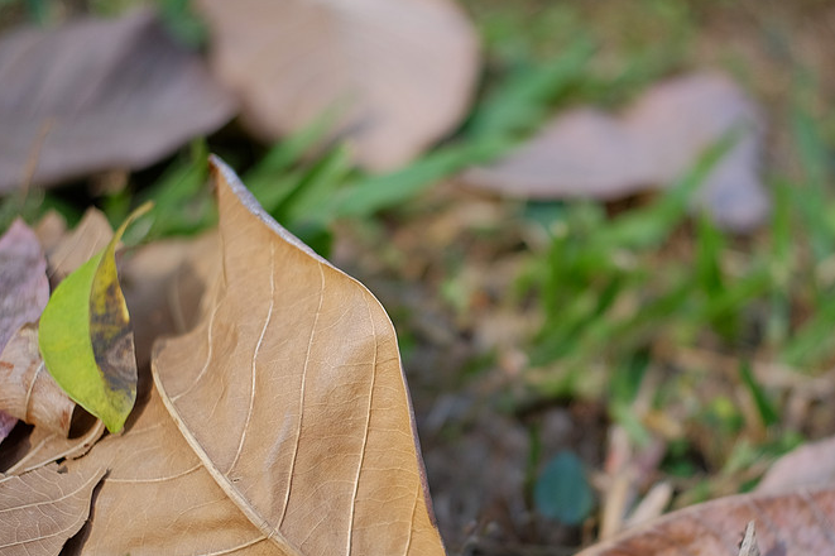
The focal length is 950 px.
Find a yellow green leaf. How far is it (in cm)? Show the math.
Pixel: (92, 339)
Edges: (111, 431), (124, 221)
Size in the image = sqrt((124 - 111)^2 + (431 - 221)^2) = 210 px
Actual size: about 4.0 cm
Depth = focal length * actual size / size in the image = 950 * 4.0 / 210 = 18.1 cm
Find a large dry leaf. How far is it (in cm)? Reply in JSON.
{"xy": [268, 504], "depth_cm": 17.6}
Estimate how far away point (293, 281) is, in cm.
18.4
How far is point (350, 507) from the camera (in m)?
0.18
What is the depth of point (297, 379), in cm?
18.0
